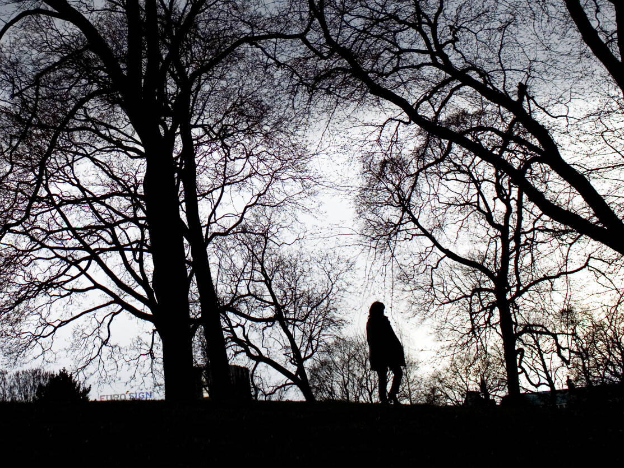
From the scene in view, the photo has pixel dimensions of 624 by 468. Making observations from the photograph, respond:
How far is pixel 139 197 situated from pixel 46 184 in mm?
2242

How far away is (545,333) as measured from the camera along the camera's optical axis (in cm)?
1754

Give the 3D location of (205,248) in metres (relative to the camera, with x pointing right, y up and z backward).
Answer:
(-2.73, -0.36, -14.06)

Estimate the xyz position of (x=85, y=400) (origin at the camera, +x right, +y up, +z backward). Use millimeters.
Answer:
(-3558, -2617, -8649)

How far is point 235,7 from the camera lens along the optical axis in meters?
12.0

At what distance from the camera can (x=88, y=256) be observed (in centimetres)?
1582

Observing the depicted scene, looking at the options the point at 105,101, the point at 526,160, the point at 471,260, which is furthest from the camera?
the point at 471,260

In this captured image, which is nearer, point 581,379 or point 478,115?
point 478,115

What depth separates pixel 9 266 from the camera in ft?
43.6

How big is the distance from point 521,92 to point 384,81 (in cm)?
270

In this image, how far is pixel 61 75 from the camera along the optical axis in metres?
11.9

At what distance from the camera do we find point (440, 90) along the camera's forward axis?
10.7 metres

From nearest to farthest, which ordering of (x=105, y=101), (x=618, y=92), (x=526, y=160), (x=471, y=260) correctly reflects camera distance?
(x=526, y=160) → (x=618, y=92) → (x=105, y=101) → (x=471, y=260)

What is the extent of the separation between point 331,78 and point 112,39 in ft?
21.2

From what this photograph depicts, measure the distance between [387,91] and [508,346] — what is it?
10.6m

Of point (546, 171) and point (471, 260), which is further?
point (471, 260)

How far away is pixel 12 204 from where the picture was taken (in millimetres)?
10571

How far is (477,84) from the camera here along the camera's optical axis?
9.55 m

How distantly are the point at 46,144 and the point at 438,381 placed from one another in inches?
1713

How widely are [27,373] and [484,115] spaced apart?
55.1 metres

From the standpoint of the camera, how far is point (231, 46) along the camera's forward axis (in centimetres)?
1157

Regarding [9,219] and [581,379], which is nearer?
[9,219]

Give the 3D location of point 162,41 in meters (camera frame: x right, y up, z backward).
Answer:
(-3.59, 4.62, -13.19)
